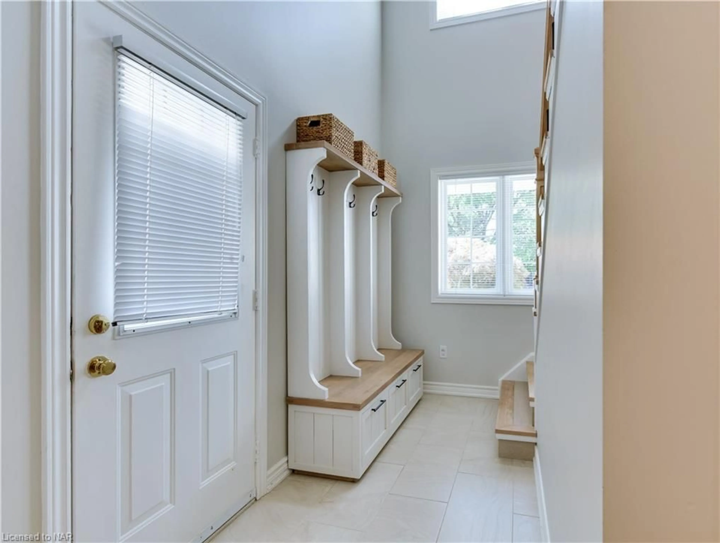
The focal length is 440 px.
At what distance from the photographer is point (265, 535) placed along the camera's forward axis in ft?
6.23

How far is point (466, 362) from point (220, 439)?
2.75 m

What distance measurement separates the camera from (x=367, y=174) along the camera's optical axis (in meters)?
3.21

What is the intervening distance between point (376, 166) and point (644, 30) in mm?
3002

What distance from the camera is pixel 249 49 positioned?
7.32 ft

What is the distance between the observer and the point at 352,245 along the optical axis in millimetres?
3613

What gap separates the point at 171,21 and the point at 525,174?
322 centimetres

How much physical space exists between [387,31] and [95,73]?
12.4ft

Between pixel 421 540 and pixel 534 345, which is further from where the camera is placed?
pixel 534 345

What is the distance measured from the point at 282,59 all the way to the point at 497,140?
230cm

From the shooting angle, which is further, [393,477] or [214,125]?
[393,477]

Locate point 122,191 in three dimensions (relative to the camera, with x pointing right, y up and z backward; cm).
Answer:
(-82, 28, -150)

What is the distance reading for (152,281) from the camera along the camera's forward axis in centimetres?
162

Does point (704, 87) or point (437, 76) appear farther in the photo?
point (437, 76)

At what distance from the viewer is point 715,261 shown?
0.59 meters

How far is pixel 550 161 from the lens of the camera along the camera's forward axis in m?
1.45

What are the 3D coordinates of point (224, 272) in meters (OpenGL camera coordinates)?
(-0.63, -0.01, -2.02)

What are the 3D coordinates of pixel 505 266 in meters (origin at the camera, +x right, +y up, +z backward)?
(1.37, 0.04, -4.11)

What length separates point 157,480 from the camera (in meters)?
1.64

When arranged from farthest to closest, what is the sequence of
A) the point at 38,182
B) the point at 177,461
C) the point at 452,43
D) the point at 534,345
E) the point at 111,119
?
the point at 452,43 → the point at 534,345 → the point at 177,461 → the point at 111,119 → the point at 38,182

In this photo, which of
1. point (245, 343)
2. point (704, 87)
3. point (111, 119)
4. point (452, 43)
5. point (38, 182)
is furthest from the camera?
point (452, 43)

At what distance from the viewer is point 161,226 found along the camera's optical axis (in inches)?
65.1

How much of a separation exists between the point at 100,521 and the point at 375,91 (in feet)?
13.1
